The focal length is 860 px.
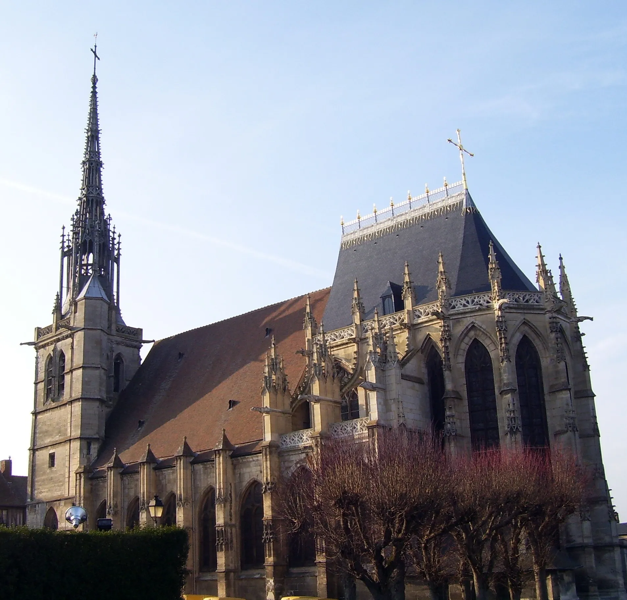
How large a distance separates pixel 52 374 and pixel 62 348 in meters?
1.58

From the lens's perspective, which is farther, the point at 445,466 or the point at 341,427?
the point at 341,427

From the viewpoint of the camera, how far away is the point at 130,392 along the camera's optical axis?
1889 inches

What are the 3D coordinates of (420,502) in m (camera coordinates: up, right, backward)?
(-5.95, 3.16, -25.30)

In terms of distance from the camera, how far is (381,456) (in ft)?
91.2

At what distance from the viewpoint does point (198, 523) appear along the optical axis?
37.9 metres

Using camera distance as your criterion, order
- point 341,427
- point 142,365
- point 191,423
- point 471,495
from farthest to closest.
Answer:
point 142,365, point 191,423, point 341,427, point 471,495

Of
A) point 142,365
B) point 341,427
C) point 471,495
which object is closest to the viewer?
point 471,495

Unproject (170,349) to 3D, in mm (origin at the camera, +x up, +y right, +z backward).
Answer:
(-2823, -8233, -49438)

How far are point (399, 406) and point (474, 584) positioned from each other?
7032mm

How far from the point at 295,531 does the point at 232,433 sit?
9290mm

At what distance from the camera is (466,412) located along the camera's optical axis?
33.1m

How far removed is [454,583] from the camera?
29.9 meters

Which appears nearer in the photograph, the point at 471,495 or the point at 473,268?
the point at 471,495

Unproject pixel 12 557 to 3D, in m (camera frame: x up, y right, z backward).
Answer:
(-5.80, -6.81, -19.39)

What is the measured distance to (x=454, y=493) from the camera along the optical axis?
2609 centimetres

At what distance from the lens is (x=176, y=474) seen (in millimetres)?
38781

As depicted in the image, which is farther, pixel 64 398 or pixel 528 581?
pixel 64 398

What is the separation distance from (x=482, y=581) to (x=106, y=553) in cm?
1179

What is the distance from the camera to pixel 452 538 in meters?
28.8

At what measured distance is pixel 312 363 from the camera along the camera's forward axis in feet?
117

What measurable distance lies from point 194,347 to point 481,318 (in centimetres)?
1934

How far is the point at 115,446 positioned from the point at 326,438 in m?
15.5
